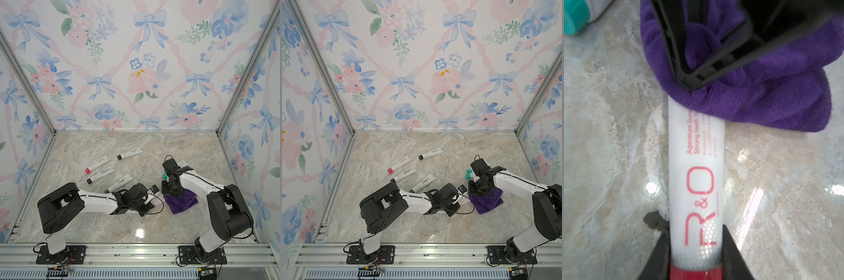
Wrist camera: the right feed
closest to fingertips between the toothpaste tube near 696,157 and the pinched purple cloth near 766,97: toothpaste tube
